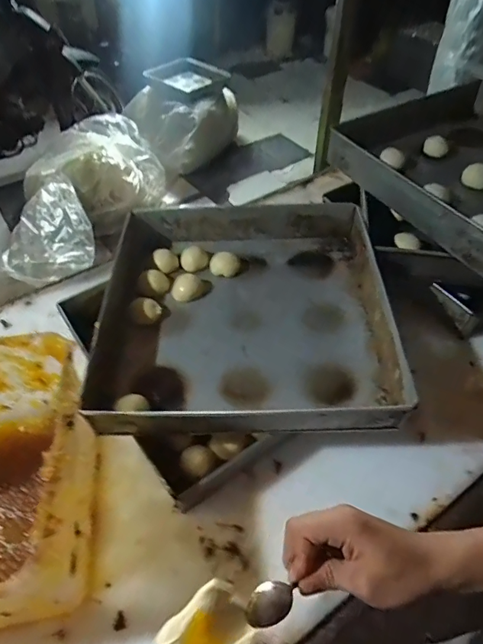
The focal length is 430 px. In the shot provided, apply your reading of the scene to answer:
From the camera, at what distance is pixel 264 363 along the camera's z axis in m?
0.625

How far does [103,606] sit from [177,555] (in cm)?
9.6

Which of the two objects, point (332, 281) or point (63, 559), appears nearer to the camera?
point (63, 559)

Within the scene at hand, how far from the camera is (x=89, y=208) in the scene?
8.014 feet

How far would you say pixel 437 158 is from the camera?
0.874m

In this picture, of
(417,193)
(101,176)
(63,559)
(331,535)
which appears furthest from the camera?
(101,176)

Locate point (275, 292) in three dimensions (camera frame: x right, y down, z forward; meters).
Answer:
(0.057, -0.050, 0.720)

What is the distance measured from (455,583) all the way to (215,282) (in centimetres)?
53.9

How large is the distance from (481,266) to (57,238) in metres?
1.936

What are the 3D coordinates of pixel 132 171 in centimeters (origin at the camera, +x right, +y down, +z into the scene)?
(-59.7, -82.5, 236.8)

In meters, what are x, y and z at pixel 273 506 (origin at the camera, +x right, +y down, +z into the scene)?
(0.042, 0.247, 0.577)

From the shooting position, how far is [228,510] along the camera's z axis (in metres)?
0.573

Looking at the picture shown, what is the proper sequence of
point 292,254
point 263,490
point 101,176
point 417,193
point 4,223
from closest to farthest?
point 263,490 < point 417,193 < point 292,254 < point 101,176 < point 4,223

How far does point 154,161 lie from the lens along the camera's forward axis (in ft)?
8.859

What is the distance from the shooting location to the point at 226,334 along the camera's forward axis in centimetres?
67.0

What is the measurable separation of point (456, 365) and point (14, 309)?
2.621 feet

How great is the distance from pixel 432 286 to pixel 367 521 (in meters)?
0.473

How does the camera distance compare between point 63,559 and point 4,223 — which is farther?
point 4,223

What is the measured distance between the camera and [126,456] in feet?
2.010

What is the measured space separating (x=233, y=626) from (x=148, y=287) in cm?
52.1

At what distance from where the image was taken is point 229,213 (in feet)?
2.536

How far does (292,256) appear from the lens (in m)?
0.788

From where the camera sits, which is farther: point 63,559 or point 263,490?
point 263,490
